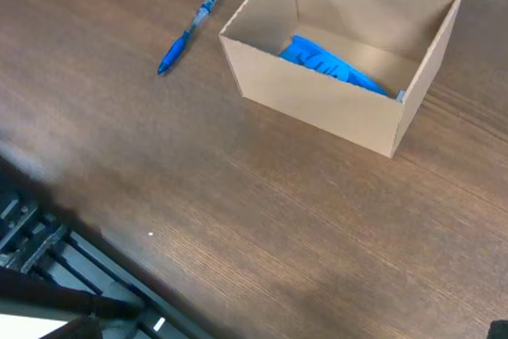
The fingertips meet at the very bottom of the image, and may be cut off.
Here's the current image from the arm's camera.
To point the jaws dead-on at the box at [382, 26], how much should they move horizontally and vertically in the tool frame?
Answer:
Right by 0.096 metres; up by 0.053 metres
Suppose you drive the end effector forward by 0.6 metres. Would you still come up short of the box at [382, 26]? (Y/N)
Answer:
N
